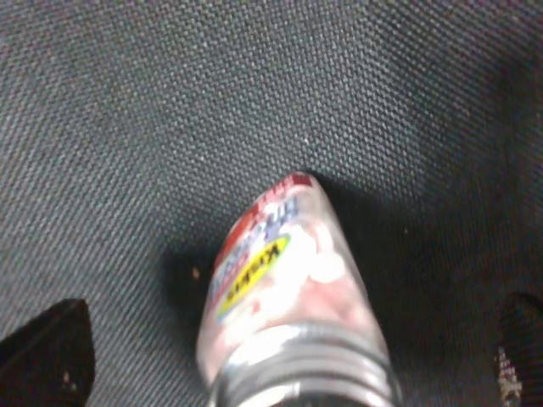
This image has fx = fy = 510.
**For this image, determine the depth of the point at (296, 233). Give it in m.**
0.111 m

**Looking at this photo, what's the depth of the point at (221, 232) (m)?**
0.157 m

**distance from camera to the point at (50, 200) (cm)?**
15.1 cm

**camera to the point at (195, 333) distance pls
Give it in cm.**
16.6 cm

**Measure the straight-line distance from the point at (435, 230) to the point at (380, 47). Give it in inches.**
2.2 in

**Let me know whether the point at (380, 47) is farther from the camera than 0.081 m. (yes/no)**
yes

